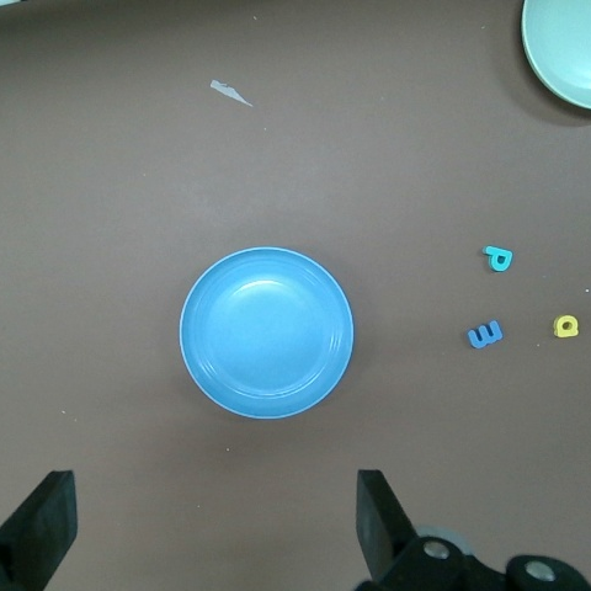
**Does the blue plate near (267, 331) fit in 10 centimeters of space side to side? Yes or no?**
No

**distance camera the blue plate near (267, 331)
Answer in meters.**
I'd say 0.559 meters.

